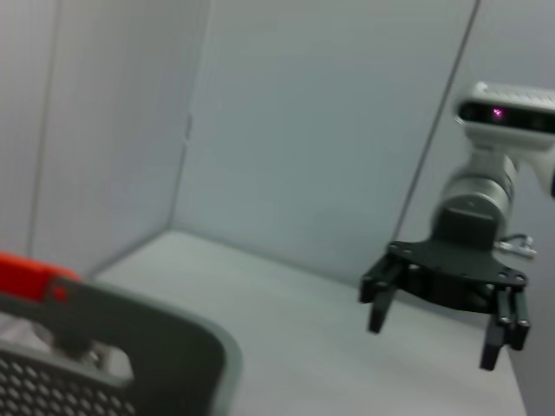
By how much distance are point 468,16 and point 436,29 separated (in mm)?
46

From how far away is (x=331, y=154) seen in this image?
0.864m

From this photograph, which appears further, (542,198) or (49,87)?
(542,198)

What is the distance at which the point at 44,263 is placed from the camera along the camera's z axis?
635 mm

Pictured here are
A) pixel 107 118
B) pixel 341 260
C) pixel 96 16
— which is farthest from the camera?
pixel 341 260

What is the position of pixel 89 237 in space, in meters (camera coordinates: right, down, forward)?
(-0.246, 0.035, 0.719)

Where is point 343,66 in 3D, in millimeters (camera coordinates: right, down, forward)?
(112, -226, 823)

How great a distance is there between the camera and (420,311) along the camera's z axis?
0.826m

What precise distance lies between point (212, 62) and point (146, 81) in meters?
0.163

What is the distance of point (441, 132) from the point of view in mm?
819

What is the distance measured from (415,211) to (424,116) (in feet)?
0.504

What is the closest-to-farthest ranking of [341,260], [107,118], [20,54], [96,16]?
[20,54], [96,16], [107,118], [341,260]

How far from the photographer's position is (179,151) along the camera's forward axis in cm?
91.8

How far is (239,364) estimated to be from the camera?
306 millimetres

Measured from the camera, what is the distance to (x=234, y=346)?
1.009 feet

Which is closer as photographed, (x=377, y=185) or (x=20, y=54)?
(x=20, y=54)

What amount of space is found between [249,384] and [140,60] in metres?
0.435

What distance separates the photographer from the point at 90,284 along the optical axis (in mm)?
326

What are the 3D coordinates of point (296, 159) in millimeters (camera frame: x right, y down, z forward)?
(40, -88, 878)

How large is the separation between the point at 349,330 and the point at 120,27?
48.3 centimetres

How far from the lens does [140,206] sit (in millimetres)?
844

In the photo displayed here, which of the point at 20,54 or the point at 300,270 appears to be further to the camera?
the point at 300,270

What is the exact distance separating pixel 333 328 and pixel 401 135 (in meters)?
0.325
